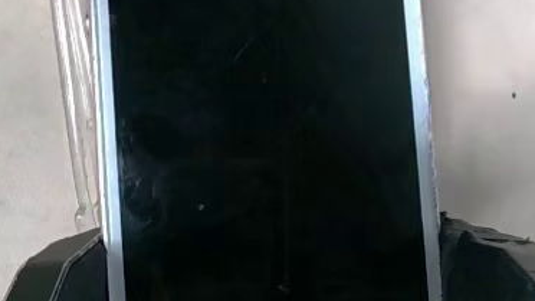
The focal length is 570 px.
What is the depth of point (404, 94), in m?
0.092
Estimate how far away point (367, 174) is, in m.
0.090
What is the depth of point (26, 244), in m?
0.110
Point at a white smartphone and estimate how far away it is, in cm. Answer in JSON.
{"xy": [266, 140], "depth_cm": 9.0}
